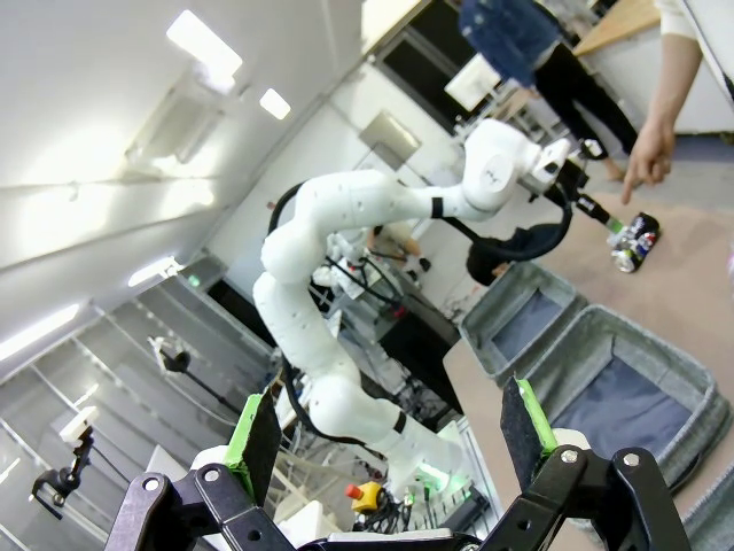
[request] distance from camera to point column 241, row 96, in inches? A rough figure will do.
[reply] 134 in
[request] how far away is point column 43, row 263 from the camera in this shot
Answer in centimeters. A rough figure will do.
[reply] 222 cm
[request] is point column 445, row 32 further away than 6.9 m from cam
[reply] no
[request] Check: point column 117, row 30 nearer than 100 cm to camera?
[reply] no
